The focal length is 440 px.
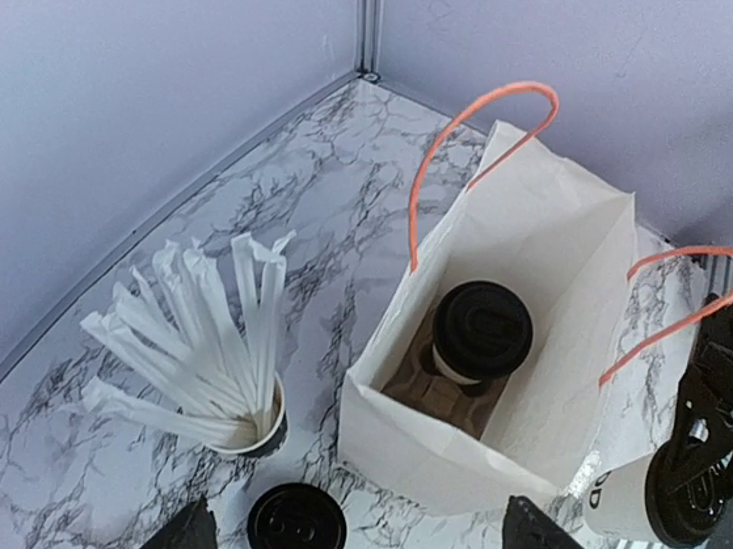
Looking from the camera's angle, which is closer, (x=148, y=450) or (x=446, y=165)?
(x=148, y=450)

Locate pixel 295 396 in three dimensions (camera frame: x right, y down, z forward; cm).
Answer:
(-7.5, 12.9, 45.2)

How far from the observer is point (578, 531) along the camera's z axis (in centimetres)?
37.3

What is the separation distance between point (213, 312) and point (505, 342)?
0.234 m

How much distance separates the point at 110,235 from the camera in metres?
0.545

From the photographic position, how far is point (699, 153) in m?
0.525

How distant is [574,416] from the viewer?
20.5 cm

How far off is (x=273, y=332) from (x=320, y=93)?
0.564 metres

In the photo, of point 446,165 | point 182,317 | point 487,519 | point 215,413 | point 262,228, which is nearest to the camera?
point 182,317

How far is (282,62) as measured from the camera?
2.138ft

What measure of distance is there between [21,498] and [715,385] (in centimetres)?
66.6

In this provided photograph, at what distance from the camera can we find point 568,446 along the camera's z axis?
0.189 m

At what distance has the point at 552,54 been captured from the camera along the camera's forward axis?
1.939ft

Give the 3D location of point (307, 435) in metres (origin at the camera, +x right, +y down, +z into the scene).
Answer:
(-0.060, 0.165, 0.430)

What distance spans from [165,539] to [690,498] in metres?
0.341

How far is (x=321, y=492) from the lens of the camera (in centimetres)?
36.8

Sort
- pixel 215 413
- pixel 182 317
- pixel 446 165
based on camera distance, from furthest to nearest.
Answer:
pixel 446 165 > pixel 215 413 > pixel 182 317

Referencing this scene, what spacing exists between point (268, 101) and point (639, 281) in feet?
2.078

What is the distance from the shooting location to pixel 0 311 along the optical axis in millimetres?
431

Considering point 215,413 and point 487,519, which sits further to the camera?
point 487,519

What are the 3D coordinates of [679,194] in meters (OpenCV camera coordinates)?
(0.508, -0.135, 0.590)

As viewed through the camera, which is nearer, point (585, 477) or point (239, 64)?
point (585, 477)

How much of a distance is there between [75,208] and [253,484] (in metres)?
0.399
